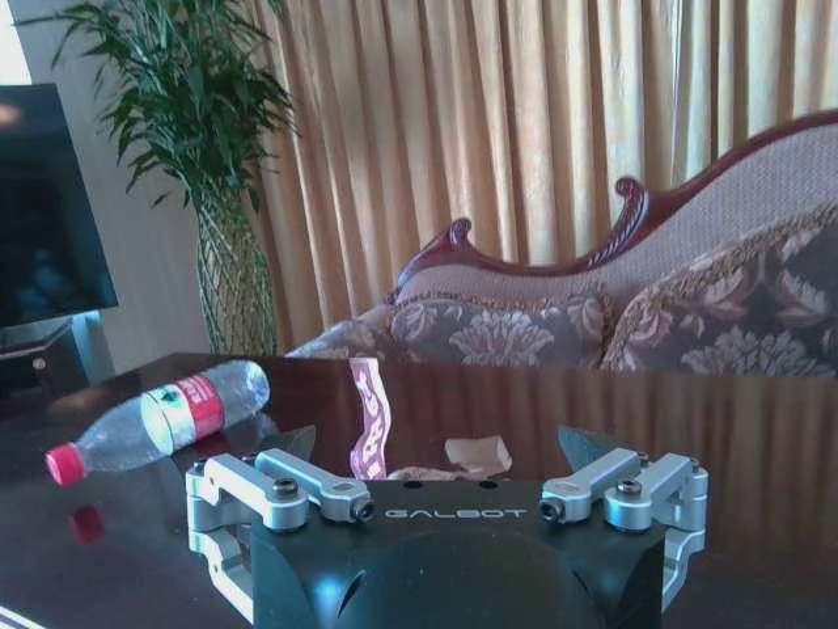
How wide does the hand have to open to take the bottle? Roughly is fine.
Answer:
6 cm.
